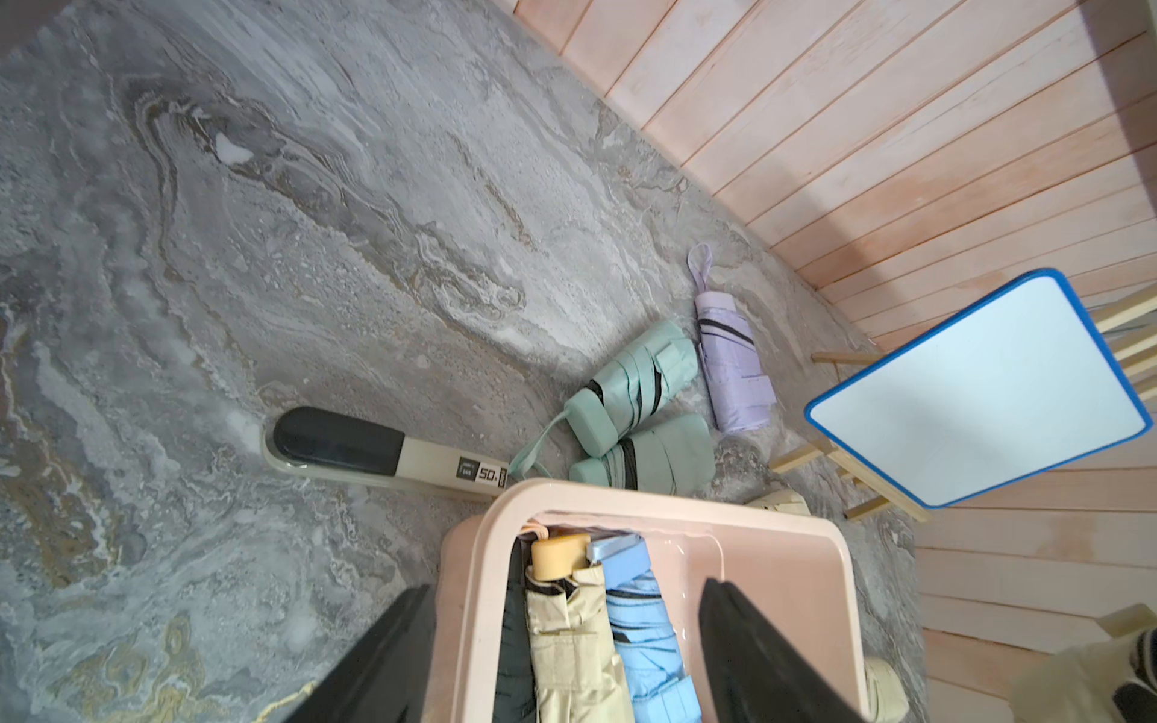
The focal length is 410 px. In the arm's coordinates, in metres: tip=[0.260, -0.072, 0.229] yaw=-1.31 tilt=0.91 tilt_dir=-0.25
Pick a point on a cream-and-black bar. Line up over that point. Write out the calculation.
Cream-and-black bar: at (323, 445)
Spot straight below the gripper: (394, 537)
Gap right in the image: about -0.051 m
Gap up in the image: about 0.048 m
Image right, in the arm's axes = (cos(yaw), sin(yaw)) = (cos(-1.31), sin(-1.31)) = (0.258, -0.966)
Image up, in the arm's axes = (-sin(yaw), cos(yaw)) = (0.966, 0.258)
Move = gap right * image right + gap up * image up = -0.051 * (0.258, -0.966) + 0.048 * (0.966, 0.258) = (0.033, 0.062) m
Target = tip + move = (0.260, -0.072) + (0.033, 0.062) = (0.293, -0.010) m
Length of the move = sqrt(0.033^2 + 0.062^2) = 0.070 m
Lined up before the move (within 0.02 m)? 0.070 >= 0.02, so no
